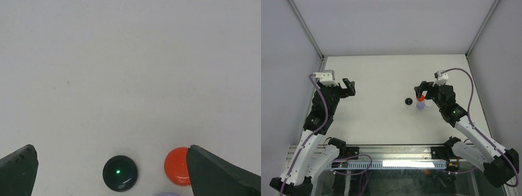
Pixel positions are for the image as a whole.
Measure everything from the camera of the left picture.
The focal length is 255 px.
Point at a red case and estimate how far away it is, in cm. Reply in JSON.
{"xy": [178, 166], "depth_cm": 31.8}
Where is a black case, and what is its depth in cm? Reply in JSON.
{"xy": [120, 173], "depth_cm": 32.9}
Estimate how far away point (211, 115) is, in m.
0.351
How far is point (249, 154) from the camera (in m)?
0.316
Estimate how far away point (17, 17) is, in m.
0.571
